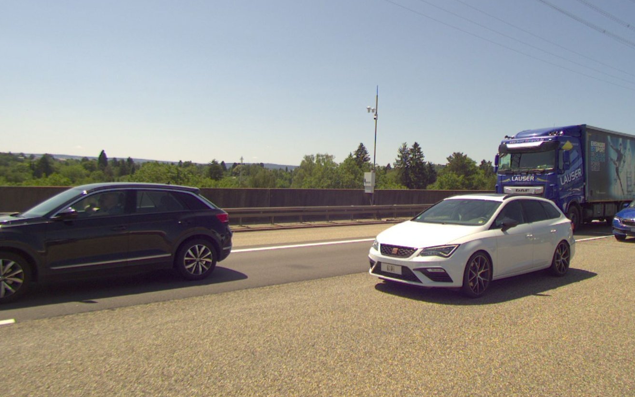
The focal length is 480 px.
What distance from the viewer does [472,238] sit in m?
6.54

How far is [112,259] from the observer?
23.2ft

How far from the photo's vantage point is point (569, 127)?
17047 mm

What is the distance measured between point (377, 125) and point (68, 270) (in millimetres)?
16688

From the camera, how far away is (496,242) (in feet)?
22.4

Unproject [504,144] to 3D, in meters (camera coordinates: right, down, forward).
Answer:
(7.22, -2.00, 17.94)

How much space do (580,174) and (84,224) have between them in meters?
16.5

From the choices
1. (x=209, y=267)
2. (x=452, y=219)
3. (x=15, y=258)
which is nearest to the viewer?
(x=15, y=258)

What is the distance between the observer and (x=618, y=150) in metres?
19.1

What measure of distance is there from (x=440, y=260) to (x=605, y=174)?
15.6m

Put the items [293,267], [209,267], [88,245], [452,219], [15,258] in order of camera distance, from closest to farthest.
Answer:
[15,258]
[88,245]
[452,219]
[209,267]
[293,267]

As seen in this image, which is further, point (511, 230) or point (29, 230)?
point (511, 230)

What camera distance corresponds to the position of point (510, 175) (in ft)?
57.6

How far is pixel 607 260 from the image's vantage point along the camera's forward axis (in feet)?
32.0

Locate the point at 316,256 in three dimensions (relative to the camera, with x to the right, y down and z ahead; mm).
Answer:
(-21, 1211, 10349)

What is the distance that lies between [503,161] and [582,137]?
2956mm

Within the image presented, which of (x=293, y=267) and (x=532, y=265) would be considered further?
(x=293, y=267)

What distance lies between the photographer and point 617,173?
1903cm

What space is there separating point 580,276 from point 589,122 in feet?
38.7

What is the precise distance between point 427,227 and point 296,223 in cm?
1167

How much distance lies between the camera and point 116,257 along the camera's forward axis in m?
7.08

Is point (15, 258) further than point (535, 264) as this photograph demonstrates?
No

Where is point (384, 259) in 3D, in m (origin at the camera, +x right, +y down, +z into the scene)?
(0.98, 0.87, 6.94)
